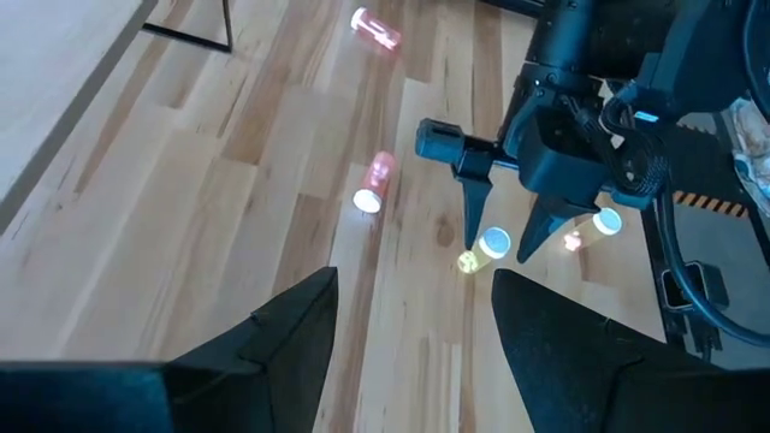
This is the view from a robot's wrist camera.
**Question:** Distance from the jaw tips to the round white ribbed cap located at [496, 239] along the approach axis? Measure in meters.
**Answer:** 0.211m

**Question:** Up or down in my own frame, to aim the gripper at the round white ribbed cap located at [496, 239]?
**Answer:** Down

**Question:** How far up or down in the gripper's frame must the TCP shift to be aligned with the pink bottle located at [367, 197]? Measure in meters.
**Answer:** Down by 0.053m

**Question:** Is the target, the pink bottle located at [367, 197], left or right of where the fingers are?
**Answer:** Left

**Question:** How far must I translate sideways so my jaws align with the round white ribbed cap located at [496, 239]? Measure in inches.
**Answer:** Right by 3.2in

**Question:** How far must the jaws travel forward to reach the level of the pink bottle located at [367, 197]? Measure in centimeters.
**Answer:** 26.3cm

